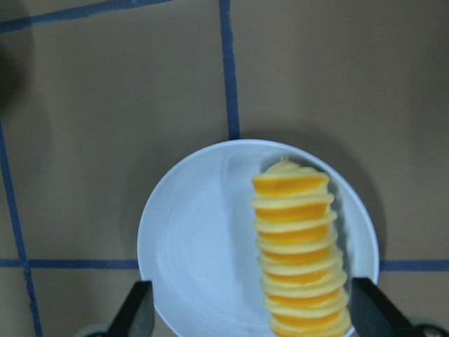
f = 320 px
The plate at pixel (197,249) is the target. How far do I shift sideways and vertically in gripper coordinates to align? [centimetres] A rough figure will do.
4 centimetres left, 3 centimetres down
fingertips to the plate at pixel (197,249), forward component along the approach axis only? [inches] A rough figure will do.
Approximately 6 inches
